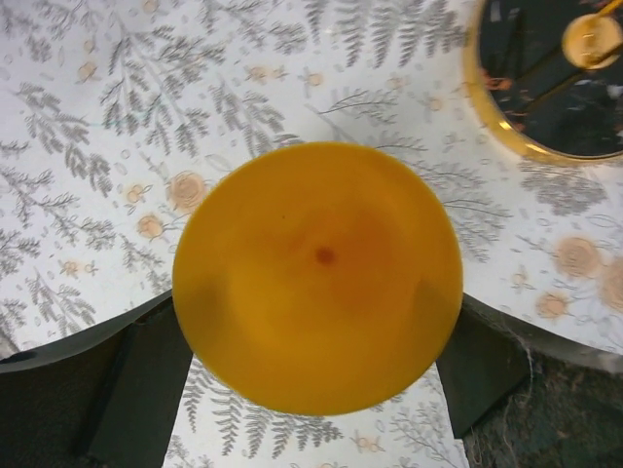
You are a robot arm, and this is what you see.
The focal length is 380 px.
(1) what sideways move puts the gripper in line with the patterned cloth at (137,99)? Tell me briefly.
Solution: 13.2 centimeters to the left or so.
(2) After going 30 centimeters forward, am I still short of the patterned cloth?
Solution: no
